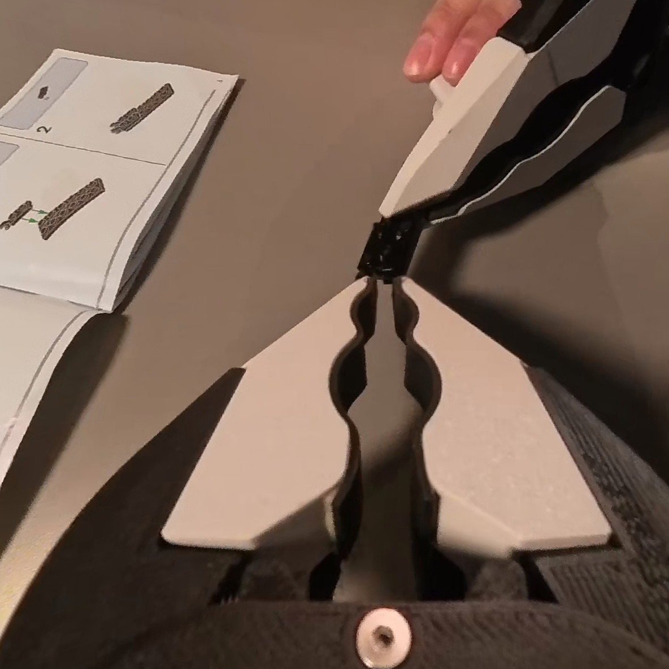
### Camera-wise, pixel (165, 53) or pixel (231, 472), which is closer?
Pixel (231, 472).

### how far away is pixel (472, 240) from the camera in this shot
7.3 inches.

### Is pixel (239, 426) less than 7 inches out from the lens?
Yes.

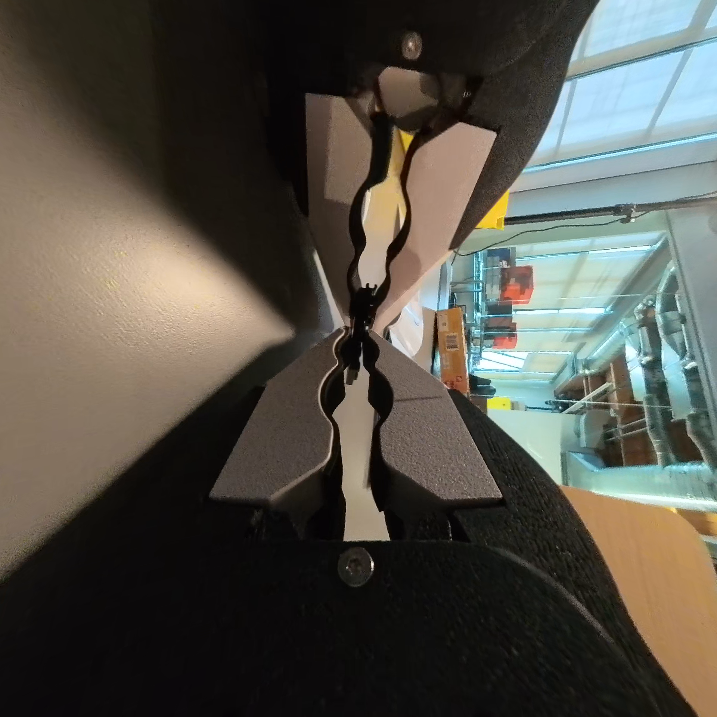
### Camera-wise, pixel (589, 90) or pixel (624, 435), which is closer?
Pixel (589, 90).

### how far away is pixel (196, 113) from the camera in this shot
3.5 inches.

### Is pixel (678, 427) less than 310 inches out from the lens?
Yes.

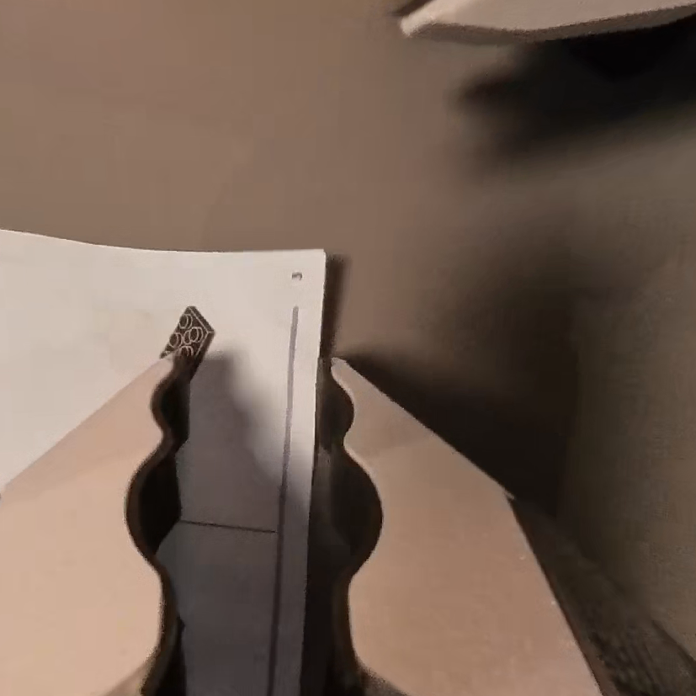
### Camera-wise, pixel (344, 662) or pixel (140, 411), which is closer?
Pixel (344, 662).

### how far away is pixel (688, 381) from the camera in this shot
7.8 inches.

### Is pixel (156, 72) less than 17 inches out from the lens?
Yes.

